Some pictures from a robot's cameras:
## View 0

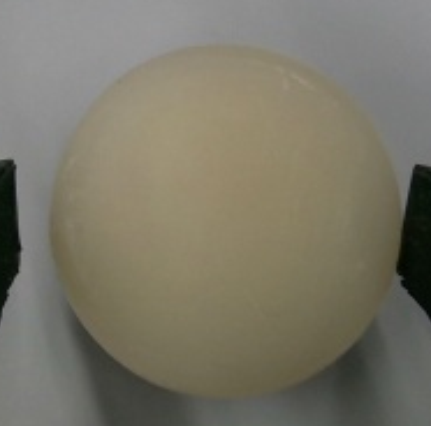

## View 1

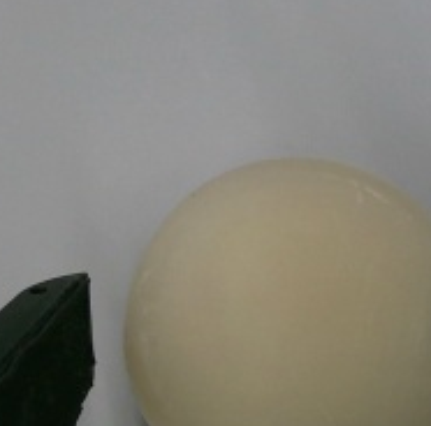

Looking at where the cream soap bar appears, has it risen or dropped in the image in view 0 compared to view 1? risen
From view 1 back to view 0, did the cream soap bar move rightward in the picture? no
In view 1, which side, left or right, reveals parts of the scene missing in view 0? left
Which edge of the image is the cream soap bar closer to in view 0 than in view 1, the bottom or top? top
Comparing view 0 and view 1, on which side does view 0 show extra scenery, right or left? right
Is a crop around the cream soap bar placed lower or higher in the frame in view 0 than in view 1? higher
